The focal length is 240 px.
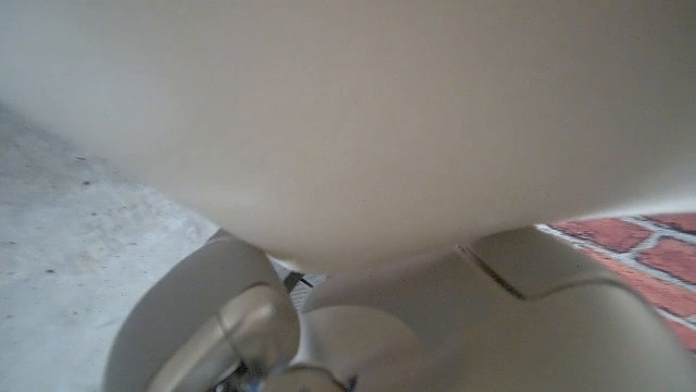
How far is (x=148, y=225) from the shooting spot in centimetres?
66.0

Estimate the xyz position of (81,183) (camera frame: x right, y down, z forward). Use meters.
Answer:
(-0.565, -0.038, 0.524)

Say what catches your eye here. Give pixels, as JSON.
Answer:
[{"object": "foam", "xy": [348, 109]}]

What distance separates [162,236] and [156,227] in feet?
0.12

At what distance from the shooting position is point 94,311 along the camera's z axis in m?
0.64

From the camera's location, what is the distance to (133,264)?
0.67 meters

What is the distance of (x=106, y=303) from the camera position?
65.1 cm

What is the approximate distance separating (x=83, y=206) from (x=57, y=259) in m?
0.12

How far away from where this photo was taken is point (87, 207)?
0.55 meters

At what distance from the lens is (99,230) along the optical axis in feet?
1.91

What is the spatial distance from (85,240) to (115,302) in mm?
199

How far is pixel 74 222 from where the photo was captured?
1.787 feet

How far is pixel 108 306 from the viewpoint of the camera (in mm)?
658

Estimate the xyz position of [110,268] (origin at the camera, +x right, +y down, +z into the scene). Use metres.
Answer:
(-0.601, 0.156, 0.628)
